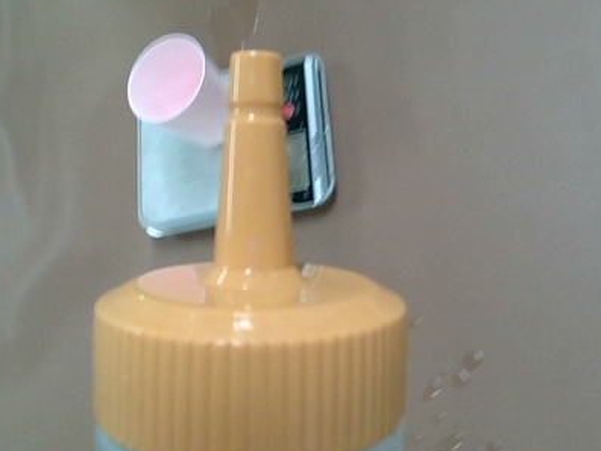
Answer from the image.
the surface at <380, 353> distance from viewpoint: 96 millimetres.
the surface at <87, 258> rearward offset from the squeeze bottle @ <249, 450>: 556 millimetres.
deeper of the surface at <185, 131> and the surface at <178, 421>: The surface at <185, 131>.
